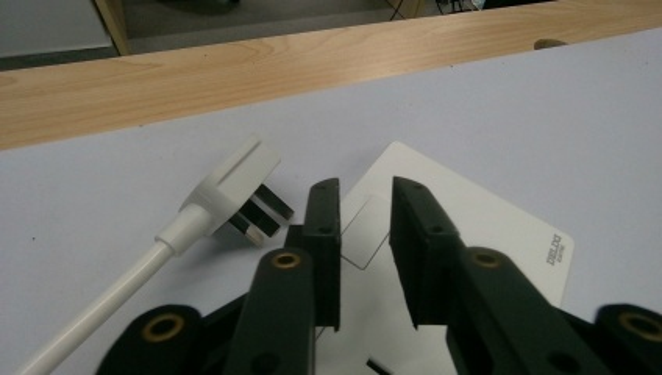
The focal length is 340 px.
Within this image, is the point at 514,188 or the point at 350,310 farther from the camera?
the point at 514,188

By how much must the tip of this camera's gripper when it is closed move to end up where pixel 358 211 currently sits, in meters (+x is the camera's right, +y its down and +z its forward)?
(0.001, 0.002, 0.016)

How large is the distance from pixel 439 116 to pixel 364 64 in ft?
0.304

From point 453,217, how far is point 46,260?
0.161 metres

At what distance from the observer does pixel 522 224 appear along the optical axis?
0.443ft

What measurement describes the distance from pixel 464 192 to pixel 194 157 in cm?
12.8

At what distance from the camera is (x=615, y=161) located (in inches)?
7.86

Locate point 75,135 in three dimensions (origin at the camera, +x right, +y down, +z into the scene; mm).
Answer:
(-151, -31, 198)

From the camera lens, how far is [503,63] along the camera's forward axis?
0.250m

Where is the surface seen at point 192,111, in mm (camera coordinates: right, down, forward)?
(-91, -50, 221)

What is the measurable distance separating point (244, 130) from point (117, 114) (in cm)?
9.2

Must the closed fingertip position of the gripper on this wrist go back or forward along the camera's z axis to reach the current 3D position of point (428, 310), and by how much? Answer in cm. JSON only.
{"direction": "back", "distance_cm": 3.8}

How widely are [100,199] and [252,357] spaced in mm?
140

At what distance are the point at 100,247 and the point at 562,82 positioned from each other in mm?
299

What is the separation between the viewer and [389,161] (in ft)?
0.483

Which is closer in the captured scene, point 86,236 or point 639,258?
point 86,236

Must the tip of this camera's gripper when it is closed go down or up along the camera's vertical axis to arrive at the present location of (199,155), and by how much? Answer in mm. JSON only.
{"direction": "up", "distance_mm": 24}

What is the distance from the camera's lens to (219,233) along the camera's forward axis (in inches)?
5.75

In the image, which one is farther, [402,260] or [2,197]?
[2,197]

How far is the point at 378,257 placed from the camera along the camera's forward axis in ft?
0.392

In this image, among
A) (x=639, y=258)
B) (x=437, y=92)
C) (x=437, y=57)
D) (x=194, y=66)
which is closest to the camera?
(x=639, y=258)

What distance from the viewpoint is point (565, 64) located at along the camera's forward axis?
258mm

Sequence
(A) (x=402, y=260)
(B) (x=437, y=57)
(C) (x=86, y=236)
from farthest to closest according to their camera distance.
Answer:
1. (B) (x=437, y=57)
2. (C) (x=86, y=236)
3. (A) (x=402, y=260)

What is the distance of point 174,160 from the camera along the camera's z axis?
167mm

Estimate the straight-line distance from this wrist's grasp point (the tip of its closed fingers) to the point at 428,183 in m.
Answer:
0.044

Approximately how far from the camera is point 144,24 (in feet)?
4.532

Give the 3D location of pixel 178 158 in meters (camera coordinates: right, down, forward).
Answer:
(-0.076, -0.014, 0.168)
